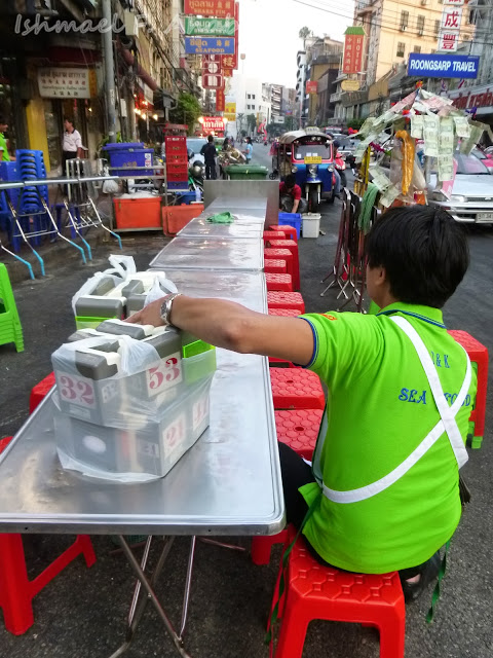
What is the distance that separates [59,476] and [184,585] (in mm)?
1110

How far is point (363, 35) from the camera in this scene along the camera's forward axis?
3425 centimetres

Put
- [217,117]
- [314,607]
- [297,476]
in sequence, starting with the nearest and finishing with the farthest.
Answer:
[314,607] < [297,476] < [217,117]

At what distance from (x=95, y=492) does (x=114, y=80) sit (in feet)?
44.6

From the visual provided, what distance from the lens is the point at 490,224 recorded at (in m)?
11.3

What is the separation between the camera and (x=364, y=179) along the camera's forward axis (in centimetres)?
627

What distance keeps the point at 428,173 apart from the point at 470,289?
280 centimetres

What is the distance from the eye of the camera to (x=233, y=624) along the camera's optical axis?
2113mm

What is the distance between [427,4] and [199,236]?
189ft

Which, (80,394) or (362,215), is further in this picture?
(362,215)

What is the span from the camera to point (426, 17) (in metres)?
50.4

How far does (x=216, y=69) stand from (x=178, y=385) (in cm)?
2782

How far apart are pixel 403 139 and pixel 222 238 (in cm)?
195

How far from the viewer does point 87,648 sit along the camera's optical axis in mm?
1985

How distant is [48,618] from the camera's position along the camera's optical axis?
83.1 inches

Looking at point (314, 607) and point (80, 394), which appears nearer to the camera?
point (80, 394)

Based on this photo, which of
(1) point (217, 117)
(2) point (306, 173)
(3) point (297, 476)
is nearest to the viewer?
(3) point (297, 476)

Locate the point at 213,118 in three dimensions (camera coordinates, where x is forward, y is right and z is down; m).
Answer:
(41.75, -2.81, -17.70)

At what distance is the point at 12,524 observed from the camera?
1327mm

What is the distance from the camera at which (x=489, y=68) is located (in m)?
28.2

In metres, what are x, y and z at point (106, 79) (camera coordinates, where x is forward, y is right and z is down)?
(12.02, -3.40, -6.04)

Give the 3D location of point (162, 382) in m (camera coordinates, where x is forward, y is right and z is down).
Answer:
(1.40, -0.24, 0.15)

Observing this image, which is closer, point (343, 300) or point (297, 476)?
point (297, 476)
